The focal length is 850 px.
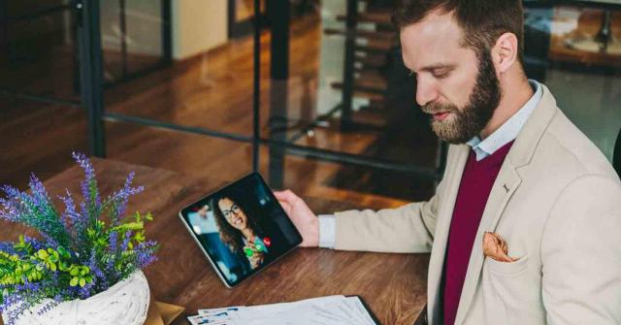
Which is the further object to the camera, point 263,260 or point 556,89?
point 556,89

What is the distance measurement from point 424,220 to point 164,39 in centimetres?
247

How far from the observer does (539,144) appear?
1768 mm

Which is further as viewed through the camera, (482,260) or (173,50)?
(173,50)

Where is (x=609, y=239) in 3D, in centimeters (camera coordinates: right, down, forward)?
(56, 14, 158)

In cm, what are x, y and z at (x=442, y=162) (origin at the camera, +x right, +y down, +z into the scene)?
(58, 0, 373)

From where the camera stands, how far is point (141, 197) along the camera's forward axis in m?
2.31

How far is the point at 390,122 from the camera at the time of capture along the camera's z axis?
3854 millimetres

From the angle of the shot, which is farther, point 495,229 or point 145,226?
point 145,226

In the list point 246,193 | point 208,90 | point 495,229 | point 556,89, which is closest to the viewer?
point 495,229

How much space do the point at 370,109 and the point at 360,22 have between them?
405 mm

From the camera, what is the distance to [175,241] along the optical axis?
205cm

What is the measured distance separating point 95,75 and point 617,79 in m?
2.41

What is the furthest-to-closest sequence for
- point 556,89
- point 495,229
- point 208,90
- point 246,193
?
1. point 208,90
2. point 556,89
3. point 246,193
4. point 495,229

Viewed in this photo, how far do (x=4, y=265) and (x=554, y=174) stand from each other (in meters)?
1.05

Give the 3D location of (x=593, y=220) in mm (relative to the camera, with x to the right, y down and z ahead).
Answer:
(532, 109, 1594)

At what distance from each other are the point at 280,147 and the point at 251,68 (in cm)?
41

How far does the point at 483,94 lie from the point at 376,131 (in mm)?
2092

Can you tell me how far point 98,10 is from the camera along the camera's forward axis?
4.11m

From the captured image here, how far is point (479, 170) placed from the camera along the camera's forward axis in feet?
6.40

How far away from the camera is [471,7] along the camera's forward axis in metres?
1.78

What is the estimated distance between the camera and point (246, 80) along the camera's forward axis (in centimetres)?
397

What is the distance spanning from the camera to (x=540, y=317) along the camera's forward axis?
1712 mm
